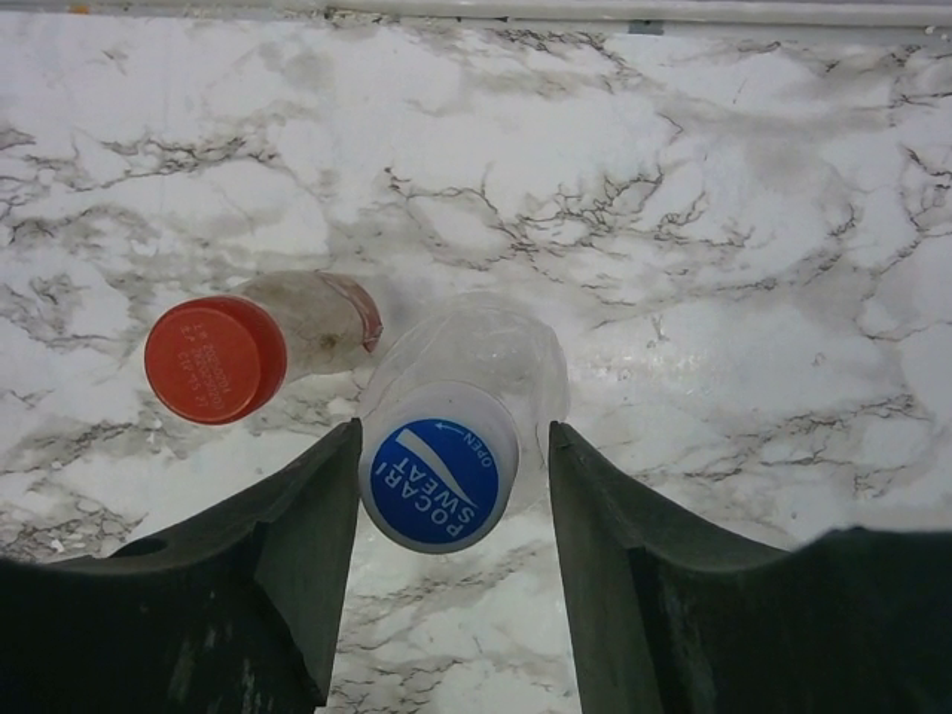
The gap from the gripper tips to the bottle at column 223, row 353 is around 8.0 cm.
